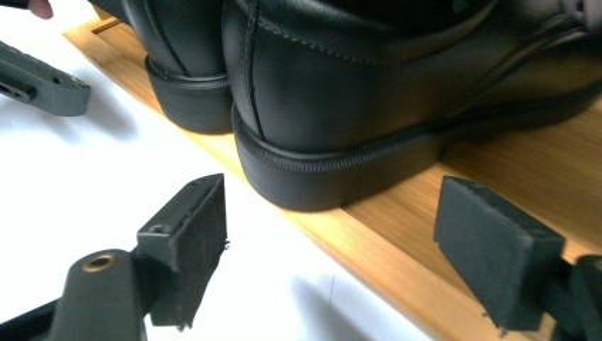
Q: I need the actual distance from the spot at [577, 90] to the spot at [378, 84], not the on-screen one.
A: around 12.2 cm
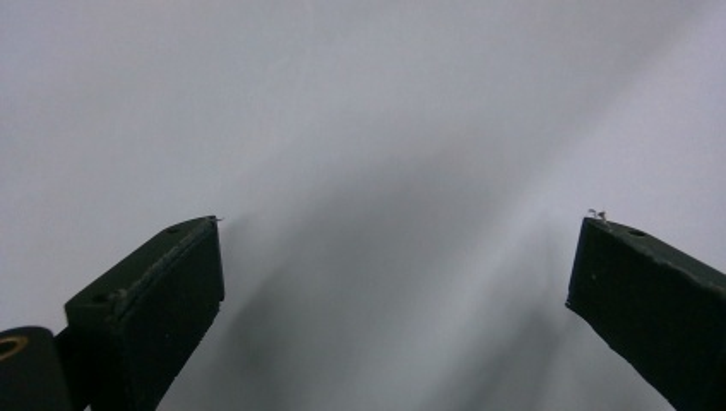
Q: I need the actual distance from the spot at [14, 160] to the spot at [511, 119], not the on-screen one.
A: around 18.5 cm
